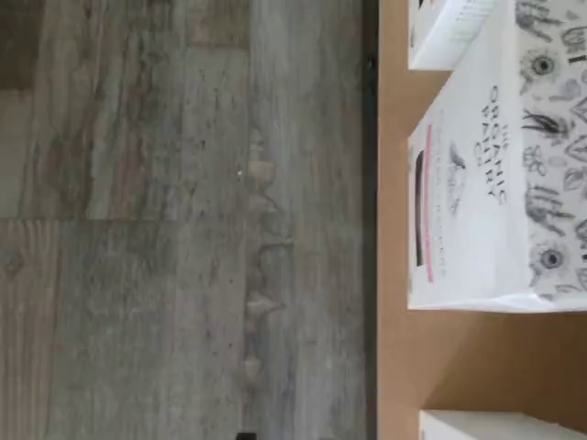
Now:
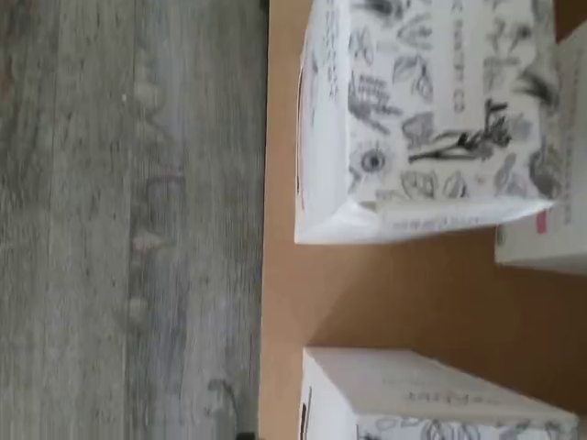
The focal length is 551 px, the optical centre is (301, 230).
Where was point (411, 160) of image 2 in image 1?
[584, 258]
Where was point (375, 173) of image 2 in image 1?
[554, 270]
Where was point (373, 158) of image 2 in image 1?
[551, 256]
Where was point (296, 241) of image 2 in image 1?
[409, 308]
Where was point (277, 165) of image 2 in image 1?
[390, 237]
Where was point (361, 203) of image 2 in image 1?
[541, 294]
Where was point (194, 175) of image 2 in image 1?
[302, 243]
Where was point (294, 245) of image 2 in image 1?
[407, 311]
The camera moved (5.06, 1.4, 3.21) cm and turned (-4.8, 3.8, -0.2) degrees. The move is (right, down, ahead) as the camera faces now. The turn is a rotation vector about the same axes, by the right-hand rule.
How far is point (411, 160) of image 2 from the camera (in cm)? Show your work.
In image 1: (584, 258)
Lens distortion: small
Corrected for the turn = (584, 258) rotated by (4.8, -3.8, 0.2) degrees = (539, 213)
Parallax in x = 539 - 411 = 128 px
Pixels from centre = 539 - 301 = 238 px
Depth = (focal length * move right - pixels from centre * move ahead) / parallax = (551 * 5.06 - 238 * 3.21) / 128 = (2788.06 - 763.98) / 128 = 2024.08 / 128 = 15.8 cm
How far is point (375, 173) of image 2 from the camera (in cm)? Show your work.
In image 1: (554, 270)
Lens distortion: small
Corrected for the turn = (554, 270) rotated by (4.8, -3.8, 0.2) degrees = (510, 224)
Parallax in x = 510 - 375 = 135 px
Pixels from centre = 510 - 301 = 209 px
Depth = (focal length * move right - pixels from centre * move ahead) / parallax = (551 * 5.06 - 209 * 3.21) / 135 = (2788.06 - 670.89) / 135 = 2117.17 / 135 = 15.7 cm
